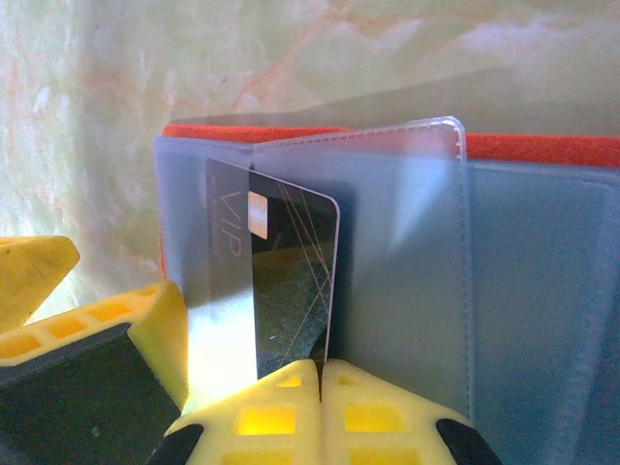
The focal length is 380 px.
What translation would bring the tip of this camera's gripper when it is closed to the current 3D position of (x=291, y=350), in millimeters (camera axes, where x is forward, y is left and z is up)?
(9, 8, 5)

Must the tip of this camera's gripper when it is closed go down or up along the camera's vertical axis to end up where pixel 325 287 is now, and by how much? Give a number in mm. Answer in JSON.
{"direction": "up", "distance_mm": 24}

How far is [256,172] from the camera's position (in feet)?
0.333

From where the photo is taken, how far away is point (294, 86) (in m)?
0.097

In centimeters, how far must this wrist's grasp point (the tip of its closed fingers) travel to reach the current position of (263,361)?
2.6

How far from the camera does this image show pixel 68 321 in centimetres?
10.2

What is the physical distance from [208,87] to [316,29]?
4.4cm

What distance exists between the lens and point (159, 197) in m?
0.143

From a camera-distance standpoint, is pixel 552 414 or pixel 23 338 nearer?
pixel 552 414

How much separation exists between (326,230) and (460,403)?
0.147 feet

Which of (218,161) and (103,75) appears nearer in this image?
(218,161)

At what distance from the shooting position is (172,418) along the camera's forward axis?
0.113 meters

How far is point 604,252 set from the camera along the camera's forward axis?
0.173ft

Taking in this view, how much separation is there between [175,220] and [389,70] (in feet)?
0.304

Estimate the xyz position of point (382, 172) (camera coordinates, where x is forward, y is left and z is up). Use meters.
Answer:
(0.077, -0.014, 0.012)

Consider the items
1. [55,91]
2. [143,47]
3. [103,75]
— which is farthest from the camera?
[55,91]

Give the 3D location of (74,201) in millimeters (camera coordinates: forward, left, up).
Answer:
(205, 131, 17)

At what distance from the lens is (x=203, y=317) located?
0.446ft

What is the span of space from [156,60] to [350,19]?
81 mm

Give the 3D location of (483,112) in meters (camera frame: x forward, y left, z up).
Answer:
(0.070, -0.032, 0.023)

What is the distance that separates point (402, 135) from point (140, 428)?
10.2 cm

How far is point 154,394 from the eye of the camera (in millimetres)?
106

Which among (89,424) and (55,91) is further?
(55,91)

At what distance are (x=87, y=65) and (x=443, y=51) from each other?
16.0cm

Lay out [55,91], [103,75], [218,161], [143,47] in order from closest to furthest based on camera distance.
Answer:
1. [218,161]
2. [143,47]
3. [103,75]
4. [55,91]

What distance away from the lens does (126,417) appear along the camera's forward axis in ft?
0.326

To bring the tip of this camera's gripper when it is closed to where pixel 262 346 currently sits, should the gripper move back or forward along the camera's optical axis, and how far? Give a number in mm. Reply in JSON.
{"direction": "forward", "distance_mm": 20}
